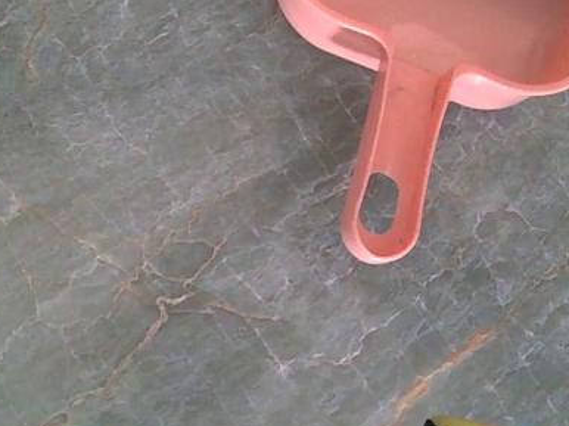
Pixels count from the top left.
If a hand at the photo's centre reaches for the dustpan handle, does it go right or left?
Answer: Right
If the image were rotated by two quarter turns, would the dustpan handle sit on the right or left?
Answer: Left
